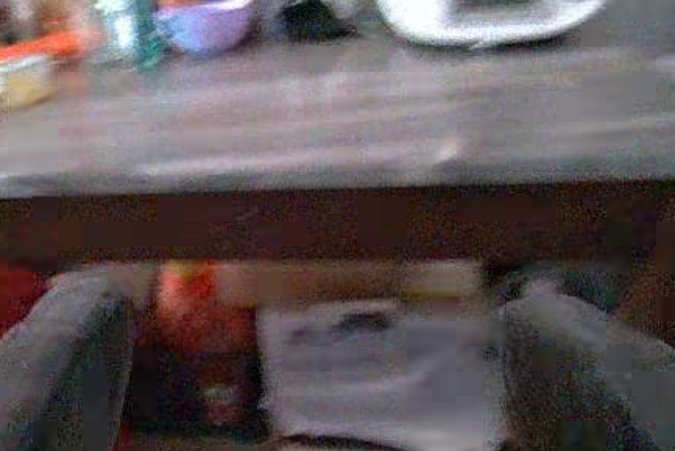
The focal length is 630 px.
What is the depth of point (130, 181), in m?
0.469
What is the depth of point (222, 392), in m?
1.185
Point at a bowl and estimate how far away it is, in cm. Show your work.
Pixel: (211, 27)
Endpoints: (164, 35), (252, 21)
Size in the image = √((252 − 164)² + (35 − 21)²) = 89 px
Physical size ≈ 12.6 cm
Distance from the camera = focal length × physical size ÷ size in the image = 630 × 12.6 ÷ 89 = 89.2 cm
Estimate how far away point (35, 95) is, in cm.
71.7
